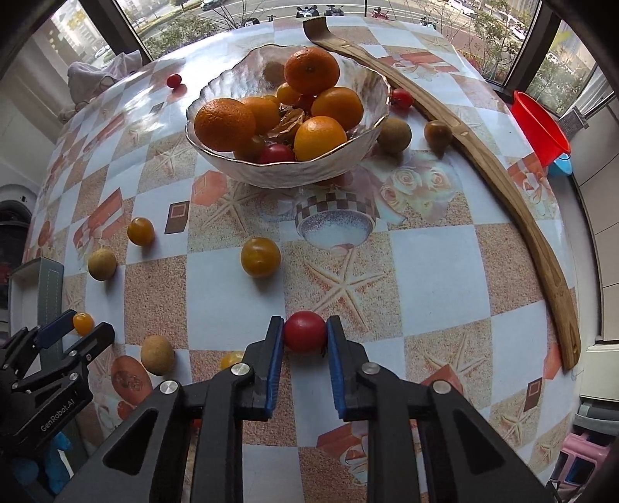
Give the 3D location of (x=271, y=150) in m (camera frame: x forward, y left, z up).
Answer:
(0.132, 0.020, 0.070)

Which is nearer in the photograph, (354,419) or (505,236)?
(354,419)

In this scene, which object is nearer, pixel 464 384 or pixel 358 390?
pixel 358 390

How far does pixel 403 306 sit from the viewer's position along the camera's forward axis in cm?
12.6

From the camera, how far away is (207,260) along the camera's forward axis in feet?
0.477

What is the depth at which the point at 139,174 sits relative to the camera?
0.174 metres

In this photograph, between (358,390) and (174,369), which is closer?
(358,390)

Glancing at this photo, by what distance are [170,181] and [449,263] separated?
8.42 inches

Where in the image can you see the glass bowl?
[231,165]

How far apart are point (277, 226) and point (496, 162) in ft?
0.581

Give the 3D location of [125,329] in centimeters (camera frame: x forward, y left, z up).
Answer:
(14.2, 13.7, -5.0)

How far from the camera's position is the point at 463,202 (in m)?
0.136

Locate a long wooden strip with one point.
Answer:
(514, 193)

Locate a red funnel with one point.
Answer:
(539, 126)

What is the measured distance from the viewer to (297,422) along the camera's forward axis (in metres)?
0.117

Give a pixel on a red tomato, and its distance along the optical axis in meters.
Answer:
(305,331), 0.110 meters

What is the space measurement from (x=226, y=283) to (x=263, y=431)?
96 mm

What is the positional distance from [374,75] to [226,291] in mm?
170

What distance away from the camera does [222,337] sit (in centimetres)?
13.3

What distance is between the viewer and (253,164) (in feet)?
0.337

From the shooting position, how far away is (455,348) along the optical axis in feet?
0.382
